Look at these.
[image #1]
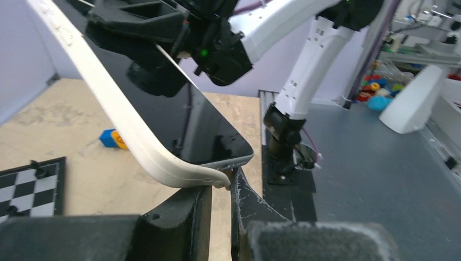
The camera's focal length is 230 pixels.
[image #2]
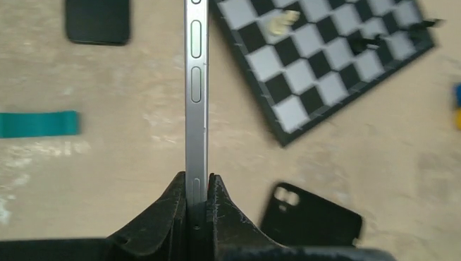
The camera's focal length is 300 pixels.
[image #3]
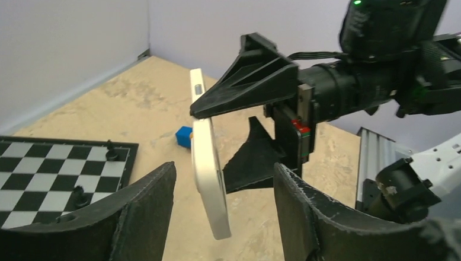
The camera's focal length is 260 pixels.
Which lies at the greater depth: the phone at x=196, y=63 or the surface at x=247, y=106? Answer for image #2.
the surface at x=247, y=106
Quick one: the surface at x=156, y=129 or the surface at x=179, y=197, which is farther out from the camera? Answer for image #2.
the surface at x=156, y=129
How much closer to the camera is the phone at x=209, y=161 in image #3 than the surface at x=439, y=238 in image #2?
348 mm
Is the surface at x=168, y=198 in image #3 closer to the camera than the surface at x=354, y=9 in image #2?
yes
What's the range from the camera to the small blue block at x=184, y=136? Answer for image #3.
554 mm
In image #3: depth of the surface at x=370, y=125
713 mm
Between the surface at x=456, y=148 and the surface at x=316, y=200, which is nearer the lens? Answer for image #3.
the surface at x=316, y=200
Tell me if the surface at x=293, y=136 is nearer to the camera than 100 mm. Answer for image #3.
no
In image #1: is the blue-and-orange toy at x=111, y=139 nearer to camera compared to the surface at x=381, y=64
yes
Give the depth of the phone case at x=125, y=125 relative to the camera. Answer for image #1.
85 mm
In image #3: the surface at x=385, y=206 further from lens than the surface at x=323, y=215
yes
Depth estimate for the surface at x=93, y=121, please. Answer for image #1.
661 mm
